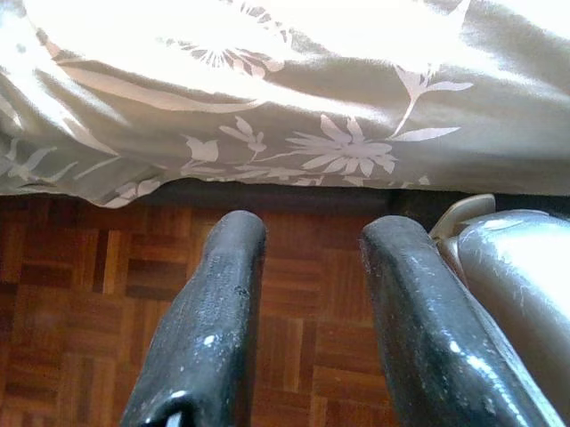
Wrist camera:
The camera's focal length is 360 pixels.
**Question:** At what distance from the camera does point 197,115 appear?
A) 25 cm
B) 8 cm
C) 14 cm
D) 44 cm
**Answer:** A)

**Question:** Tell me how far into the scene point 189,59 sits, measured from the camera.
A) 23 cm
B) 16 cm
**Answer:** A)

**Question:** What depth does the camera see point 323,226 at?
A) 62 cm
B) 36 cm
**Answer:** A)

**Question:** What distance separates point 4,102 from the camera?
A) 16 cm
B) 27 cm
**Answer:** B)

**Question:** does point 219,59 exceed 10 cm in distance from the camera
A) No
B) Yes
**Answer:** B)

